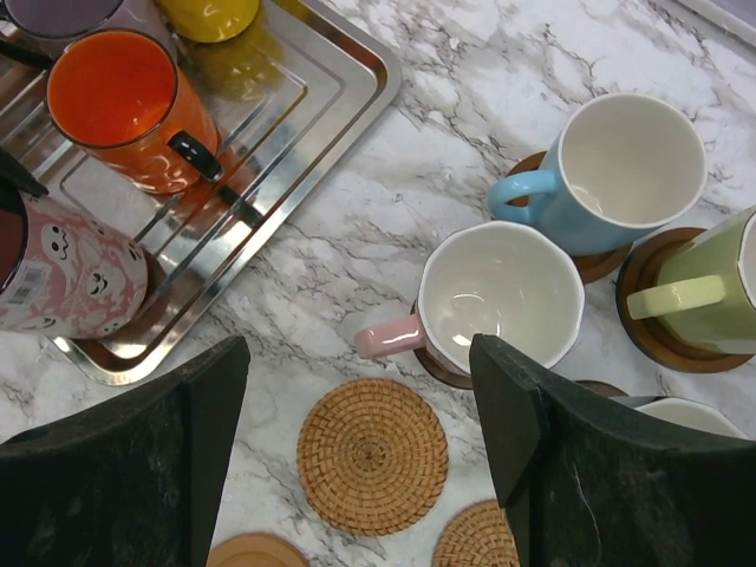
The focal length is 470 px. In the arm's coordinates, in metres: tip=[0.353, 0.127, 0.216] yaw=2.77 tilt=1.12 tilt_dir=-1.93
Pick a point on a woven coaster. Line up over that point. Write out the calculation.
Woven coaster: at (371, 451)
Spot straight below the gripper: (372, 374)
Error right in the image ≈ -0.001 m
Error up in the image ≈ -0.054 m
Image right, in the arm's axes = (cos(yaw), sin(yaw)) = (cos(2.77), sin(2.77)) = (-0.932, 0.363)
Image up, in the arm's axes = (-sin(yaw), cos(yaw)) = (-0.363, -0.932)
Move = error right × image right + error up × image up = -0.001 × (-0.932, 0.363) + (-0.054) × (-0.363, -0.932) = (0.021, 0.050) m
Target = tip + move = (0.353, 0.127) + (0.021, 0.050) = (0.374, 0.177) m
Distance to move = √(0.021² + 0.050²) = 0.054 m
Lined up before moving (within 0.02 m)? 0.054 ≥ 0.02, so no
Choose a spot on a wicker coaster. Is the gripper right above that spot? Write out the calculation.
Wicker coaster: at (478, 538)
Spot straight below the gripper: (372, 374)
Error right in the image ≈ 0.072 m
Error up in the image ≈ -0.111 m
Image right, in the arm's axes = (cos(yaw), sin(yaw)) = (cos(2.77), sin(2.77)) = (-0.932, 0.363)
Image up, in the arm's axes = (-sin(yaw), cos(yaw)) = (-0.363, -0.932)
Move = error right × image right + error up × image up = 0.072 × (-0.932, 0.363) + (-0.111) × (-0.363, -0.932) = (-0.027, 0.130) m
Target = tip + move = (0.353, 0.127) + (-0.027, 0.130) = (0.326, 0.257) m
Distance to move = √((-0.027)² + 0.130²) = 0.133 m
Lined up (within 0.02 m)? 0.133 ≥ 0.02, so no
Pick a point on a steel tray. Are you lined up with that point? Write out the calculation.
Steel tray: at (319, 82)
Spot straight below the gripper: (372, 374)
Error right in the image ≈ -0.045 m
Error up in the image ≈ 0.244 m
Image right, in the arm's axes = (cos(yaw), sin(yaw)) = (cos(2.77), sin(2.77)) = (-0.932, 0.363)
Image up, in the arm's axes = (-sin(yaw), cos(yaw)) = (-0.363, -0.932)
Move = error right × image right + error up × image up = -0.045 × (-0.932, 0.363) + 0.244 × (-0.363, -0.932) = (-0.047, -0.244) m
Target = tip + move = (0.353, 0.127) + (-0.047, -0.244) = (0.306, -0.117) m
Distance to move = √((-0.047)² + (-0.244)²) = 0.248 m
Lined up (within 0.02 m)? 0.248 ≥ 0.02, so no
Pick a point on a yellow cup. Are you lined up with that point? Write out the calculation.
Yellow cup: at (201, 20)
Spot straight below the gripper: (372, 374)
Error right in the image ≈ -0.138 m
Error up in the image ≈ 0.279 m
Image right, in the arm's axes = (cos(yaw), sin(yaw)) = (cos(2.77), sin(2.77)) = (-0.932, 0.363)
Image up, in the arm's axes = (-sin(yaw), cos(yaw)) = (-0.363, -0.932)
Move = error right × image right + error up × image up = -0.138 × (-0.932, 0.363) + 0.279 × (-0.363, -0.932) = (0.027, -0.310) m
Target = tip + move = (0.353, 0.127) + (0.027, -0.310) = (0.380, -0.183) m
Distance to move = √(0.027² + (-0.310)²) = 0.311 m
Lined up (within 0.02 m)? 0.311 ≥ 0.02, so no
